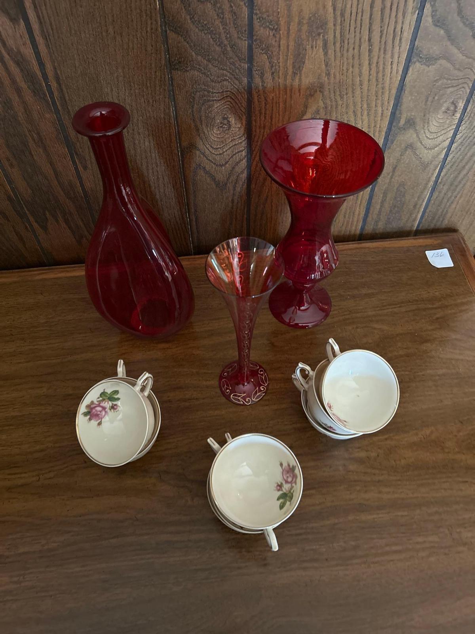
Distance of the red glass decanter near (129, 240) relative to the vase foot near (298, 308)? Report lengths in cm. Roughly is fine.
Roughly 23 cm.
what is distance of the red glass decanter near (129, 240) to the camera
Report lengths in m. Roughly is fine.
It's roughly 0.67 m from the lens.
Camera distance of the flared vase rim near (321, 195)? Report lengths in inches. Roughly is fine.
About 23 in.
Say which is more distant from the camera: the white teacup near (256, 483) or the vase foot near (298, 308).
The vase foot is further.
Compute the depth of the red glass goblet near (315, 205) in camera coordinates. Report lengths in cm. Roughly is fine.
About 65 cm.
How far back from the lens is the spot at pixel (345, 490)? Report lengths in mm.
Approximately 631 mm.
